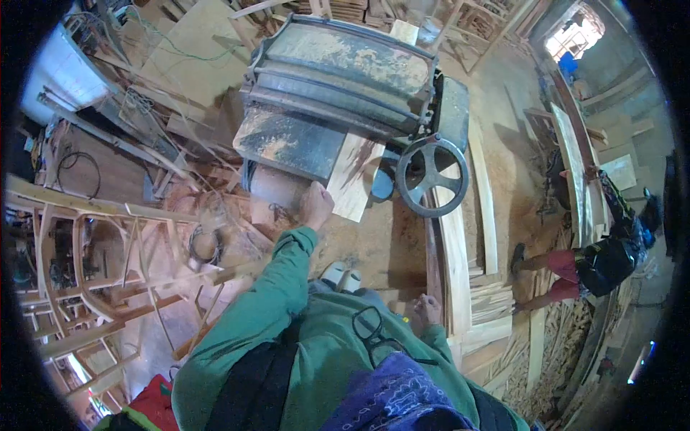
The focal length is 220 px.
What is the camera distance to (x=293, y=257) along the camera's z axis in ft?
1.451

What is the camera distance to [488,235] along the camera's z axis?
1.344 m

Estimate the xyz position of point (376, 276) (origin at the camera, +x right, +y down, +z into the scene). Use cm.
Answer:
(21.8, 44.0, 134.4)

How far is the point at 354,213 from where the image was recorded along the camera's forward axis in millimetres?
626

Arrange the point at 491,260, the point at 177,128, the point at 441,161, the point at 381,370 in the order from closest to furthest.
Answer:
the point at 381,370, the point at 441,161, the point at 177,128, the point at 491,260

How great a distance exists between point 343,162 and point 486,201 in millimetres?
1306

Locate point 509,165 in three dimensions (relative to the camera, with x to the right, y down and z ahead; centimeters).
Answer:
(137.8, -33.7, 140.3)

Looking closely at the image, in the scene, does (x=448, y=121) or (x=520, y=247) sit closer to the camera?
(x=448, y=121)

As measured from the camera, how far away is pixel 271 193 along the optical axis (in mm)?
1020

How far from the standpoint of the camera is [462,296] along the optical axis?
3.195ft

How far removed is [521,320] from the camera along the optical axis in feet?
4.514

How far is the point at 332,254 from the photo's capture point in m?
1.325

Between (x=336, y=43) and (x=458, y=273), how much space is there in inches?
45.77

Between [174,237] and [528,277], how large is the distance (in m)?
2.723

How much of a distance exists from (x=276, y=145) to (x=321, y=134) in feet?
0.483

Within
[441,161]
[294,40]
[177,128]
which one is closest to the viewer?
[294,40]

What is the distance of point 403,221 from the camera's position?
1397mm

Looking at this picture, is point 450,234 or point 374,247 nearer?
point 450,234

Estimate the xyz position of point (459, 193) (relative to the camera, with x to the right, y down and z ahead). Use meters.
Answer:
(0.331, -0.037, 0.557)

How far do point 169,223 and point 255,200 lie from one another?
0.558 m

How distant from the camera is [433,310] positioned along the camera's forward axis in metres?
0.568

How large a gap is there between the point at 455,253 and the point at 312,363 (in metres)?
1.055

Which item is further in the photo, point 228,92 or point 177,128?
point 228,92
